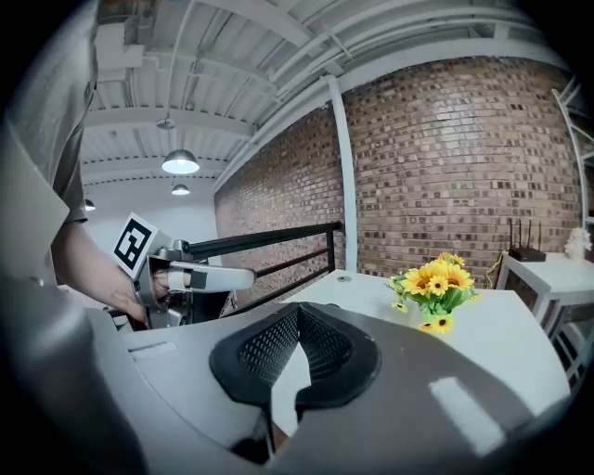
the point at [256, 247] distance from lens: 71 centimetres
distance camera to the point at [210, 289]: 13 centimetres
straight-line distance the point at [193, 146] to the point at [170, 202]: 244 centimetres
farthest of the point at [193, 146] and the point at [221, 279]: The point at [193, 146]
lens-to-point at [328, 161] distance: 135 centimetres
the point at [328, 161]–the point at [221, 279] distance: 150 centimetres
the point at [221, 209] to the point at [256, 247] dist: 435 centimetres
